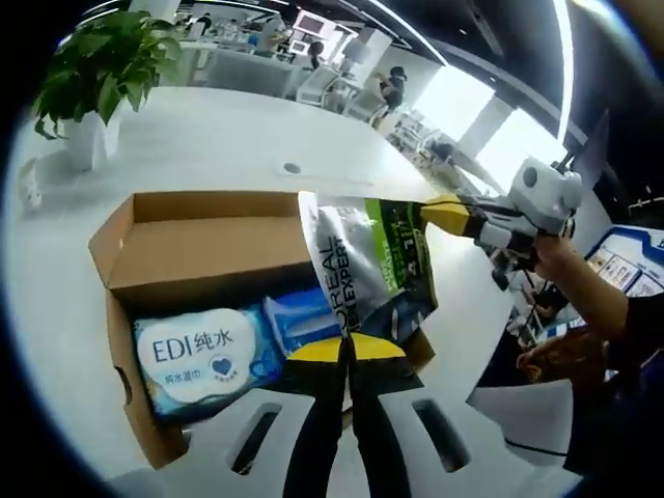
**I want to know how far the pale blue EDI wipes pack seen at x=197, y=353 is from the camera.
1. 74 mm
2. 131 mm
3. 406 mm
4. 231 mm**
2.

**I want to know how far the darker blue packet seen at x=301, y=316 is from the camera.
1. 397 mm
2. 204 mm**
2.

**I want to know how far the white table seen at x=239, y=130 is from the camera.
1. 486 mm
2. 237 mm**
1.

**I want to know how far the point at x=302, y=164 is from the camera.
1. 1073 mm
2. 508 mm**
2.

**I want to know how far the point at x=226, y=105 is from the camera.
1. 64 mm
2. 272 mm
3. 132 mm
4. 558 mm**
4.

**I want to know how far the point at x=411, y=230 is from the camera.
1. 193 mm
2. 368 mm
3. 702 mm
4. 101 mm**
1.

